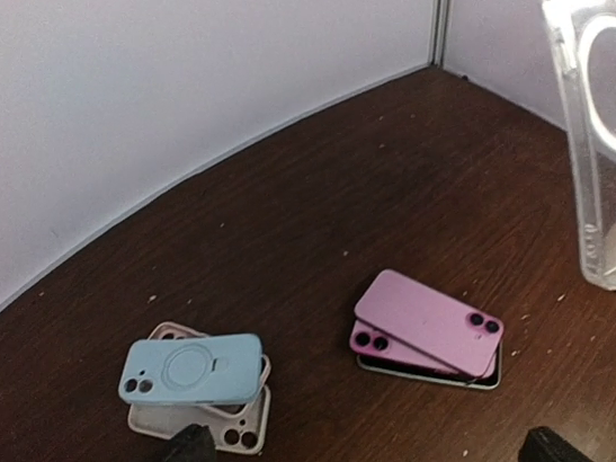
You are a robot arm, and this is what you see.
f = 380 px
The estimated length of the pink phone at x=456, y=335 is 14.4 cm.
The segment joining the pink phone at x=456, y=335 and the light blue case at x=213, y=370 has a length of 23.9 cm.
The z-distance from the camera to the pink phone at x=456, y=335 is 36.1 cm.
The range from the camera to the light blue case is 33.1 cm.
